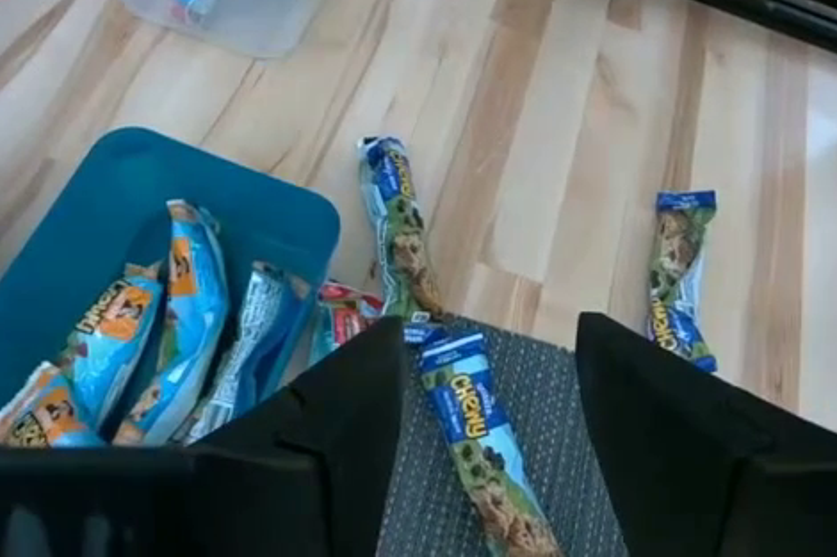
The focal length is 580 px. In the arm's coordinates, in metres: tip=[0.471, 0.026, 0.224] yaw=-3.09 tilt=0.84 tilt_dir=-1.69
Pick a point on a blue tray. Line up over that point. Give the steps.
Blue tray: at (104, 228)
Going straight down, the gripper lands at: (382, 468)
Offset right in the picture: about -0.155 m
Offset up in the picture: about 0.109 m
Picture right, in the arm's axes = (cos(yaw), sin(yaw)) = (cos(-3.09), sin(-3.09)) = (-0.999, -0.052)
Picture up, in the arm's axes = (-sin(yaw), cos(yaw)) = (0.052, -0.999)
Move = offset right * picture right + offset up * picture up = -0.155 * (-0.999, -0.052) + 0.109 * (0.052, -0.999) = (0.161, -0.101) m
New position = tip + move = (0.471, 0.026) + (0.161, -0.101) = (0.632, -0.075) m
Length of the move = sqrt(0.161^2 + (-0.101)^2) = 0.190 m
Lined up before the move (within 0.02 m)? 0.190 >= 0.02, so no
